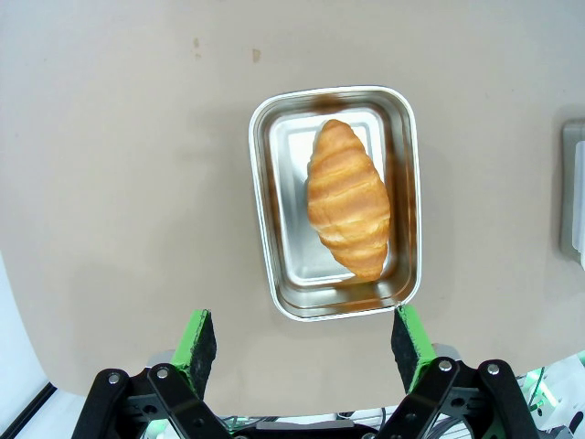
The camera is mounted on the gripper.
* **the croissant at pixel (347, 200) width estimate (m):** 0.068
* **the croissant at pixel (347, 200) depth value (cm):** 25.8
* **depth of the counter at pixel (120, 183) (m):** 0.301
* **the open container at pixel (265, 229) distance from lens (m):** 0.261
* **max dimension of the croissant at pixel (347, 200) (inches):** 5.0
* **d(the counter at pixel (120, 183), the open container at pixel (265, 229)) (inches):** 6.4
